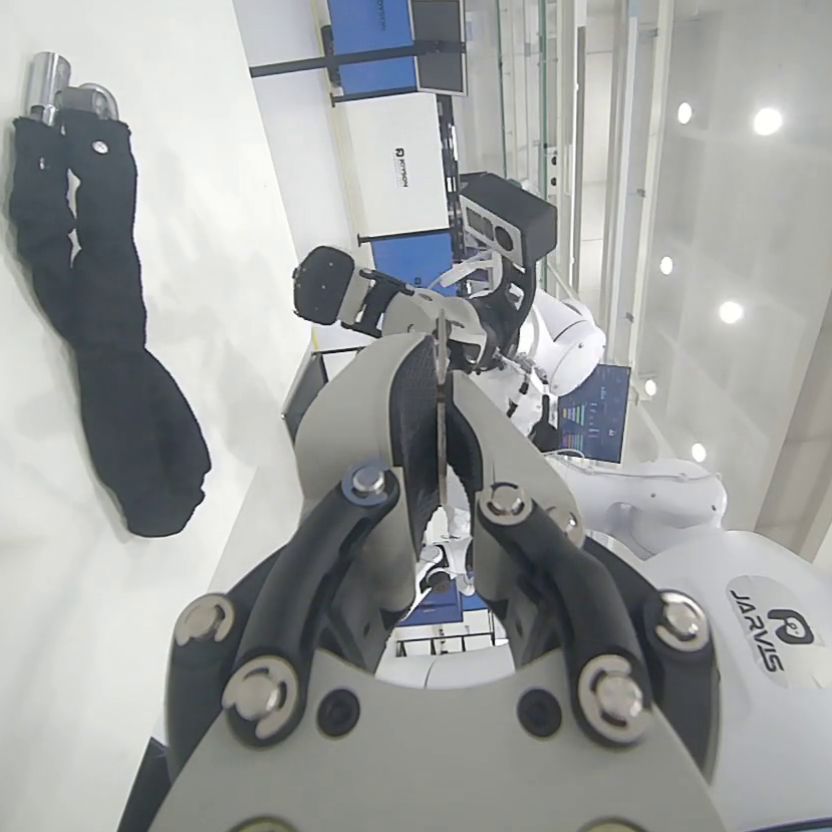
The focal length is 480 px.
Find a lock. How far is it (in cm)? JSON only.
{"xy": [96, 305], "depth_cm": 25.2}
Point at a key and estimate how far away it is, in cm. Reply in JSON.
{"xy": [441, 429], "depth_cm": 12.4}
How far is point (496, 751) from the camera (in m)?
0.053
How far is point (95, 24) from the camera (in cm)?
30.5
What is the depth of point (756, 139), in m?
3.782
